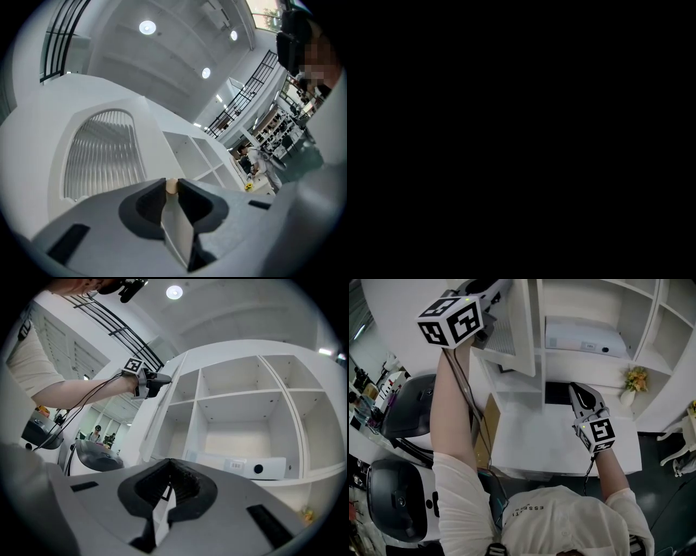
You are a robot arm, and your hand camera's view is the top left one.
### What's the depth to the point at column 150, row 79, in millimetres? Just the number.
3595

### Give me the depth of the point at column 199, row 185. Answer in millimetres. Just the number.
83

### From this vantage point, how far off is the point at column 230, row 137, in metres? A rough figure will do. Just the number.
3.79

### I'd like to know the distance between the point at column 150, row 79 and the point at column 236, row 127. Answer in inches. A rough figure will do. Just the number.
200

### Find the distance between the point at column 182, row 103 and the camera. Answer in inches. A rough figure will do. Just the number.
207

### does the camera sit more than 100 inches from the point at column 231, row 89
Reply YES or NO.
YES

